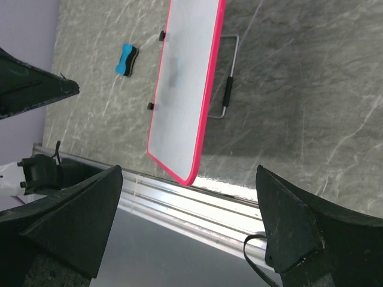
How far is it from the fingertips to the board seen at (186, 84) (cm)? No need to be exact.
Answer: 16 cm
